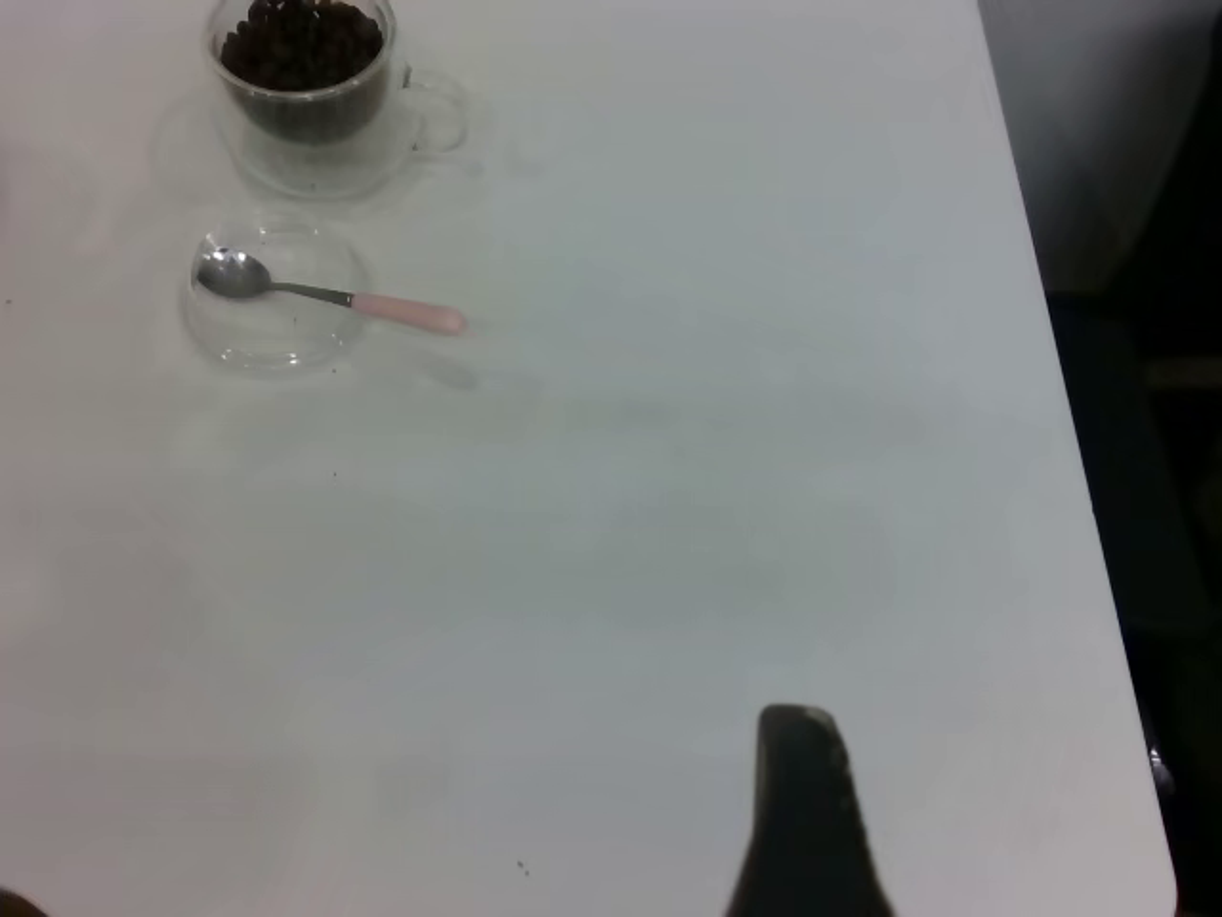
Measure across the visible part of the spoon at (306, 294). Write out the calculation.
Actual span: about 12.8 cm
Opposite edges: (198, 265), (455, 334)
Span in the image = sqrt((455 - 198)^2 + (334 - 265)^2) = 266 px
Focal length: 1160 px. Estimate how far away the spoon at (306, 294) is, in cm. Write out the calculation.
Depth = focal length * actual span / span in the image = 1160 * 12.8 / 266 = 55.8 cm
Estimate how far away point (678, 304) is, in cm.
57.1
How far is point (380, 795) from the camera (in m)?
0.45
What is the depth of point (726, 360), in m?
0.56
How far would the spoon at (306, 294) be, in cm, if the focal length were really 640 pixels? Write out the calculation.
Depth = focal length * actual span / span in the image = 640 * 12.8 / 266 = 30.8 cm
